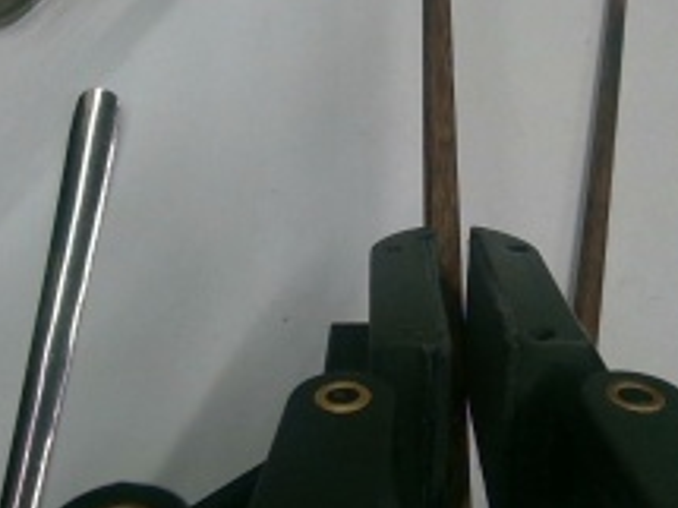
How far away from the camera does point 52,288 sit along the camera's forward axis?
5.81 inches

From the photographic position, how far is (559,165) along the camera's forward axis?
16.9cm

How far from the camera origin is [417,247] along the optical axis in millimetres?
100

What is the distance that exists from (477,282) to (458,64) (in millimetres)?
104

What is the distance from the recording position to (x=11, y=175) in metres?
0.159

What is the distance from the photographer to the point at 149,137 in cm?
16.6

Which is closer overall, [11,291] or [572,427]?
[572,427]

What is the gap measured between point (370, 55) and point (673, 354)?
0.106 meters

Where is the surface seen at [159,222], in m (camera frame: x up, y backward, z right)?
(0.007, -0.156, -0.040)

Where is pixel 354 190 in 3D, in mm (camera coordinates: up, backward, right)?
(15, -162, 4)

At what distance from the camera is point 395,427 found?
71mm

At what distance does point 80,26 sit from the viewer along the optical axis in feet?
0.589

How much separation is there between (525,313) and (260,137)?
102 mm

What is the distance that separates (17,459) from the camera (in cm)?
13.3

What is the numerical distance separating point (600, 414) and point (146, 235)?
0.372 feet

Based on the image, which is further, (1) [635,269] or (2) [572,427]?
(1) [635,269]

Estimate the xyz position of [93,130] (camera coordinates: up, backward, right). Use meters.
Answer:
(0.029, -0.165, -0.058)

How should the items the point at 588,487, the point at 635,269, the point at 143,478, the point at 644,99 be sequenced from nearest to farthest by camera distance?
the point at 588,487, the point at 143,478, the point at 635,269, the point at 644,99

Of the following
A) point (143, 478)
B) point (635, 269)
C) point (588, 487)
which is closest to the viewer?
point (588, 487)

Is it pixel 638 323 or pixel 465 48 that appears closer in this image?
pixel 638 323

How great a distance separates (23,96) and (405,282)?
12.3 cm

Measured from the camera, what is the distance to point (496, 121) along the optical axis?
17.4 centimetres

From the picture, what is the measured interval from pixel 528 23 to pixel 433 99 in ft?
0.307
